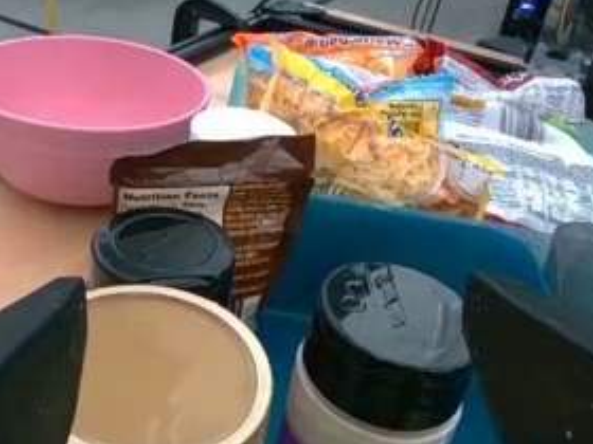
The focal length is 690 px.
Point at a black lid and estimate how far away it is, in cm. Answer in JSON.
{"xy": [386, 356], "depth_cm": 16.6}
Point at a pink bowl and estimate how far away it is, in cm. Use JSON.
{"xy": [81, 102], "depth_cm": 47.5}
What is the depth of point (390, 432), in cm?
17.4
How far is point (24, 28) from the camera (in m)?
3.39
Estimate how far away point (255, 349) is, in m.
0.17
